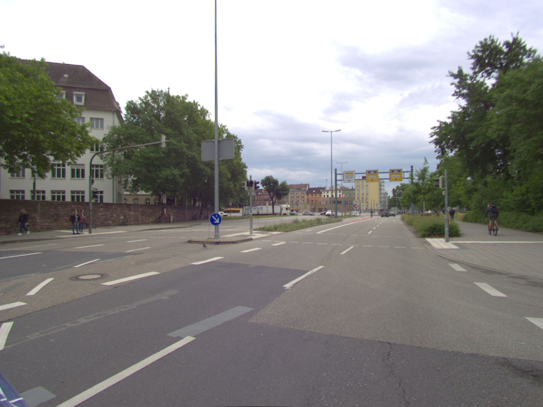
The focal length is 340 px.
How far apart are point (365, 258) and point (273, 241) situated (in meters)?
5.86

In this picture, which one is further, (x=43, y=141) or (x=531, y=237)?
(x=43, y=141)

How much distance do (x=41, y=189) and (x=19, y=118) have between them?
101ft

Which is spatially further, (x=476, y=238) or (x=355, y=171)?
(x=355, y=171)

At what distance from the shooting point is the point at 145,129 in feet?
135

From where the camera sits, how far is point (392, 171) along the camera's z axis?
49.9 meters

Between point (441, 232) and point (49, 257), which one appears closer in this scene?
point (49, 257)

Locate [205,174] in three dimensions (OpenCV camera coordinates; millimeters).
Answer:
(-8547, -3636, 43114)

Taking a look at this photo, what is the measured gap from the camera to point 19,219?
21.9m

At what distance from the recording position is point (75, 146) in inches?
867

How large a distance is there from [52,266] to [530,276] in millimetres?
11396

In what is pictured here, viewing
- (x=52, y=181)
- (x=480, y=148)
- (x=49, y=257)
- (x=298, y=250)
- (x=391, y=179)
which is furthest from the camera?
(x=391, y=179)

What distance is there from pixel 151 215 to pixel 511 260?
36.7 metres

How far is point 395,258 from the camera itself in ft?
35.3

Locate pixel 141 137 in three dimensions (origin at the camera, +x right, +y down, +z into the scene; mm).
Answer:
(-15958, -7875, 40609)

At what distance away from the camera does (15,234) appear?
2060 cm

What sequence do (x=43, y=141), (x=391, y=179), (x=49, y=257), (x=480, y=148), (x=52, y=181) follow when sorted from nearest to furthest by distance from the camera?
(x=49, y=257)
(x=43, y=141)
(x=480, y=148)
(x=52, y=181)
(x=391, y=179)

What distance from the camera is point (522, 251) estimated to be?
12.1m

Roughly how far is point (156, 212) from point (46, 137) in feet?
73.7

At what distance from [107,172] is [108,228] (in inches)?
783

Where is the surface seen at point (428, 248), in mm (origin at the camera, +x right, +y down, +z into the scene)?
(6270, 1733, 13859)

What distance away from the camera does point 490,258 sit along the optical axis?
10852 millimetres

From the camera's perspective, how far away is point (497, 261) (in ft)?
33.7
